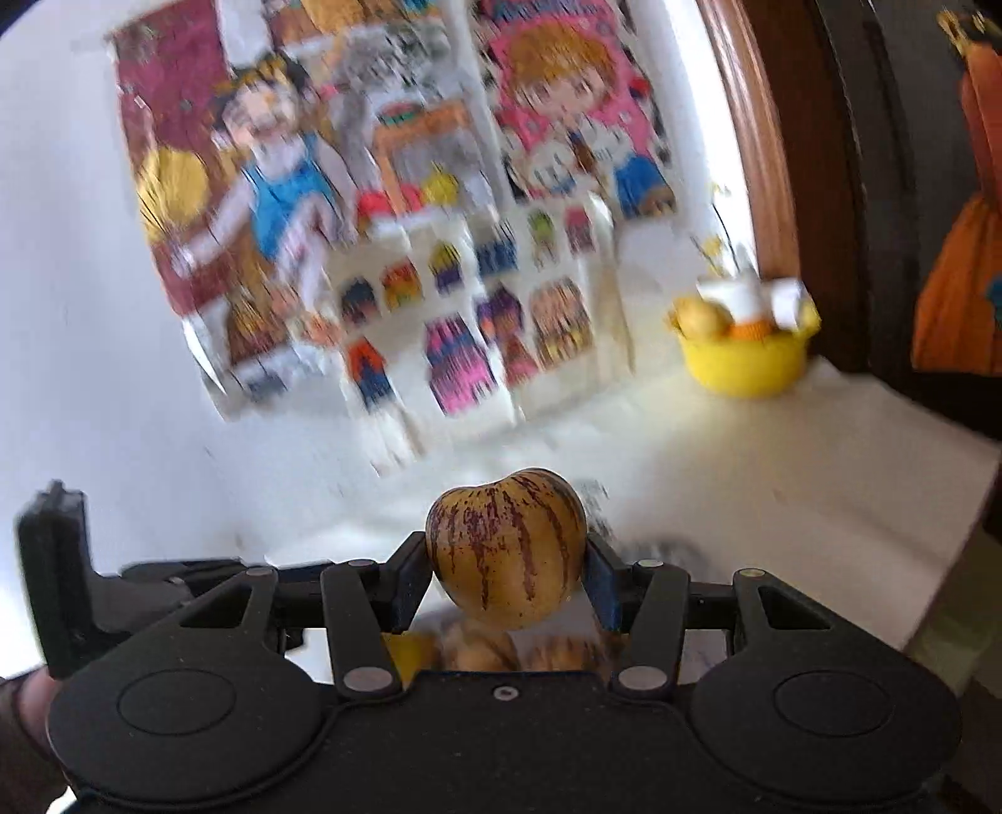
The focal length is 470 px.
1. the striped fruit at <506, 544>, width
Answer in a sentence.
That'd be about 4.3 centimetres.
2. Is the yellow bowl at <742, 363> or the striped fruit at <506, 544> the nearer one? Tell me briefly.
the striped fruit
